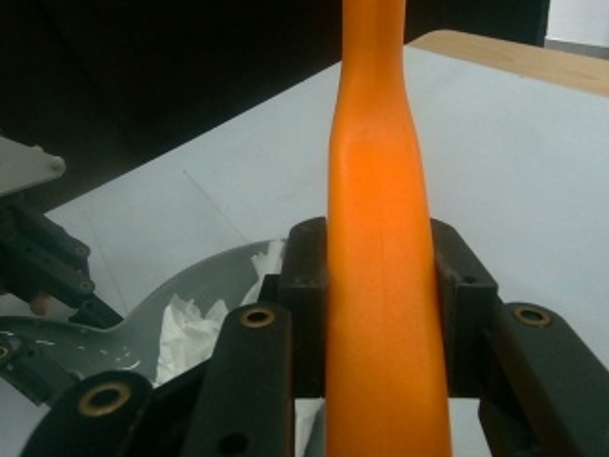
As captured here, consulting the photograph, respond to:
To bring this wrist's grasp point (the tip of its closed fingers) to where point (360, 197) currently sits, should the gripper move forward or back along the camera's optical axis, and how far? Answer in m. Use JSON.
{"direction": "back", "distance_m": 0.021}

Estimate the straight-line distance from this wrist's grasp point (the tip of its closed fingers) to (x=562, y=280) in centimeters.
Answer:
16.7

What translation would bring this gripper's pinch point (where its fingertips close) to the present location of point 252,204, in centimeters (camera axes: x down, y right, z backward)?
(-2.6, -5.8, -22.8)

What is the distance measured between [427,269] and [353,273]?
0.015 metres

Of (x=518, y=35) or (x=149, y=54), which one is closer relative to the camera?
(x=149, y=54)

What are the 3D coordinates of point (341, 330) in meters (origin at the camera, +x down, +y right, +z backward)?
(0.019, 0.007, -0.078)

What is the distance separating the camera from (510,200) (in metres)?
0.270

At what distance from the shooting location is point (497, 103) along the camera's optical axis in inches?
13.96

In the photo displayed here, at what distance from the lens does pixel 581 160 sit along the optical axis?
0.279 m

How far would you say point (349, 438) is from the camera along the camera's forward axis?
0.071 metres

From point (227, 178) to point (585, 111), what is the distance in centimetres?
30.5

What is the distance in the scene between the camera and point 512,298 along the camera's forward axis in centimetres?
21.9

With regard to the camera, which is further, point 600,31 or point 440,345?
point 600,31

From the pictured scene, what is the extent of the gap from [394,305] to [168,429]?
44mm

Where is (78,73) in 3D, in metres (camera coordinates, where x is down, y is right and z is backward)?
(-0.339, -0.490, -0.933)

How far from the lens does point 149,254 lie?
32.6 cm

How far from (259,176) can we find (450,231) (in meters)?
0.283

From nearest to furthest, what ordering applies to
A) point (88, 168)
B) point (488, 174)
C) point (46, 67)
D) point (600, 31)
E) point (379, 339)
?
point (379, 339) → point (488, 174) → point (46, 67) → point (88, 168) → point (600, 31)

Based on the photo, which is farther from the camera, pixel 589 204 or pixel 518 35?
pixel 518 35

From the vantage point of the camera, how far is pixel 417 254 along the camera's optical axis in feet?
0.274

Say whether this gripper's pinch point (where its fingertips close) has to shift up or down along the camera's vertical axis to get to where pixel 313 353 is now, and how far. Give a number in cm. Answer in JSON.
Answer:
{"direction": "down", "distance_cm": 1.7}

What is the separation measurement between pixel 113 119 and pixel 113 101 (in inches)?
1.63

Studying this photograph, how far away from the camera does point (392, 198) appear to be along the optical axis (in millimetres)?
90

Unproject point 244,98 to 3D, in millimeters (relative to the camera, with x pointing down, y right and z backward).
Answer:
(-330, -149, -1060)

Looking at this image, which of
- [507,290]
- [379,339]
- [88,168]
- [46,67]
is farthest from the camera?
[88,168]

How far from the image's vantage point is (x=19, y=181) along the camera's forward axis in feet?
0.606

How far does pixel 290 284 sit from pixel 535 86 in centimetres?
37.9
